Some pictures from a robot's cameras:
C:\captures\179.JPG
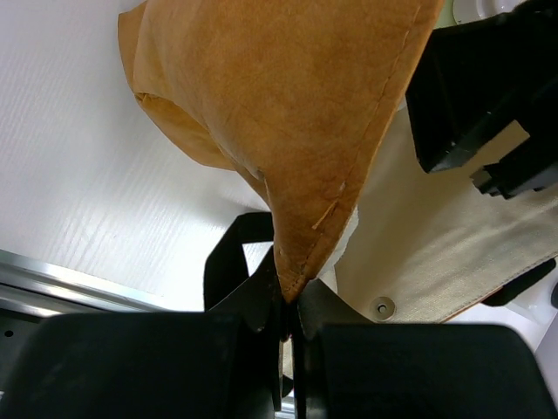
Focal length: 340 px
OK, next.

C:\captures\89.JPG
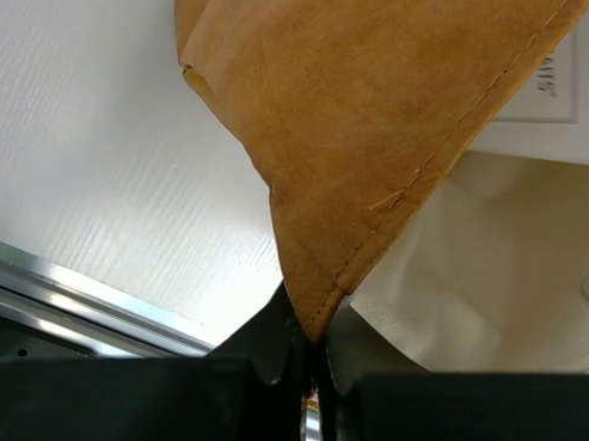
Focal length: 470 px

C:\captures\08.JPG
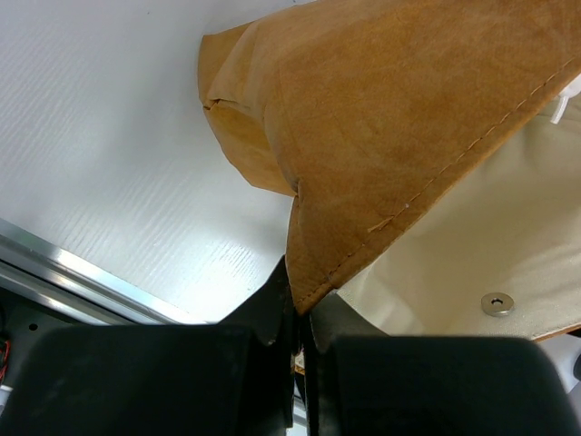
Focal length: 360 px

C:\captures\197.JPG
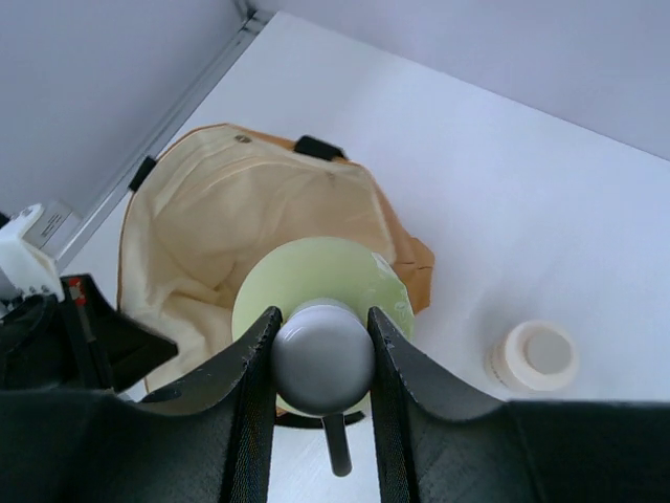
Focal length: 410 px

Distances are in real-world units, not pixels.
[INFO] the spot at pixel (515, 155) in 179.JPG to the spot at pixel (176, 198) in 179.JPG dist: 27.5 centimetres
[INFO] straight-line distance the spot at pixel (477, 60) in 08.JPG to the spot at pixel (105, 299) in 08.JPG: 34.2 centimetres
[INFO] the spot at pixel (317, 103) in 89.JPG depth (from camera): 12.2 centimetres
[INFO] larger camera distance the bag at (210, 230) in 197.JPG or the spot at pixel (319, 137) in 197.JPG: the spot at pixel (319, 137) in 197.JPG
